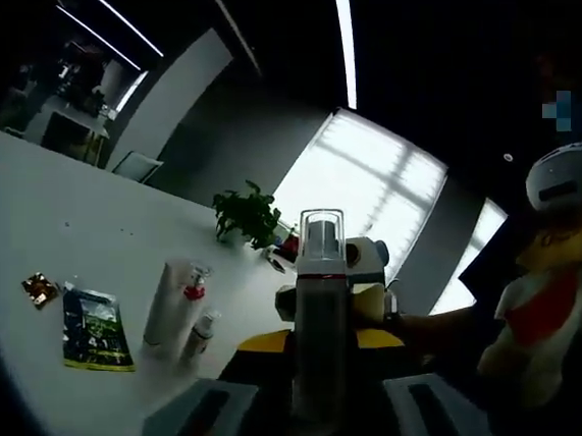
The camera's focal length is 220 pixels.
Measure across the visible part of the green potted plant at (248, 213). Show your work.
True span ≈ 36.8 cm
Edges: (213, 205), (278, 221)
Span in the image = √((278 - 213)² + (221 - 205)²) = 67 px
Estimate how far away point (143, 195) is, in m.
0.827
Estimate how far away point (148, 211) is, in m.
0.717
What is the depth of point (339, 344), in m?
0.094
